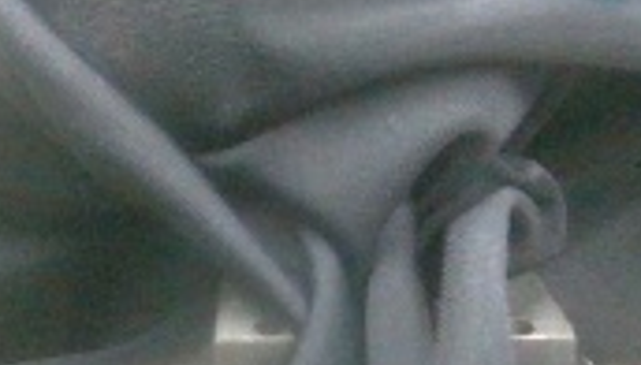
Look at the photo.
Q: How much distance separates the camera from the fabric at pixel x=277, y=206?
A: roughly 8.6 centimeters
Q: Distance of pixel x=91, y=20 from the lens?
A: roughly 8.7 centimeters
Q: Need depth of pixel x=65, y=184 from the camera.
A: roughly 9.3 centimeters
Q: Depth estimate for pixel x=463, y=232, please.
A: roughly 8.3 centimeters
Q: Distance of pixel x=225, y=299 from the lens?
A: roughly 8.6 centimeters
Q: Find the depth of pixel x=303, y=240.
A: roughly 8.5 centimeters
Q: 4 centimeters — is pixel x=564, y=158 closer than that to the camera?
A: no
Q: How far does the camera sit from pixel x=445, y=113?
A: roughly 8.6 centimeters
